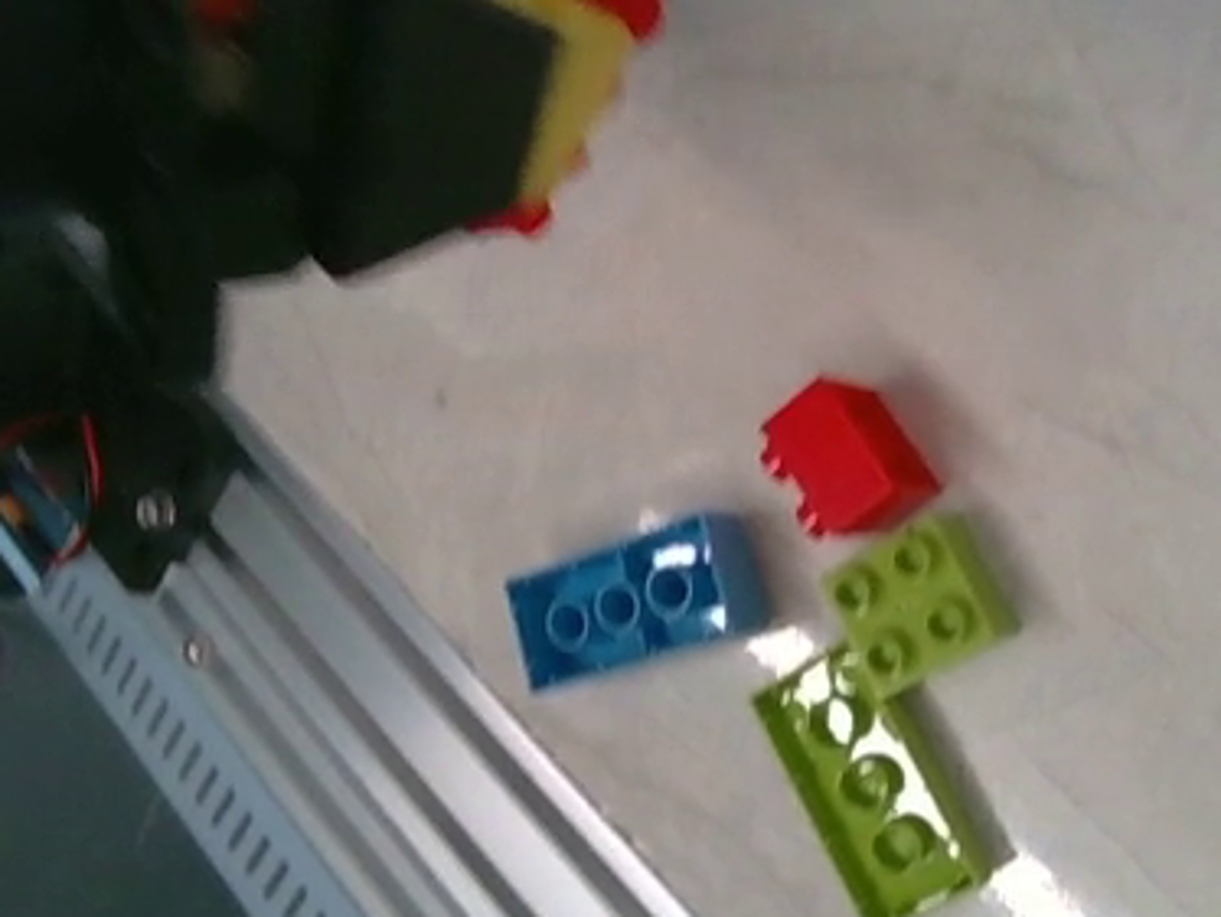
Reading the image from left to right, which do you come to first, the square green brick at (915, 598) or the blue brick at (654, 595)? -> The blue brick
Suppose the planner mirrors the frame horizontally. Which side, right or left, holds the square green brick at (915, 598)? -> Left
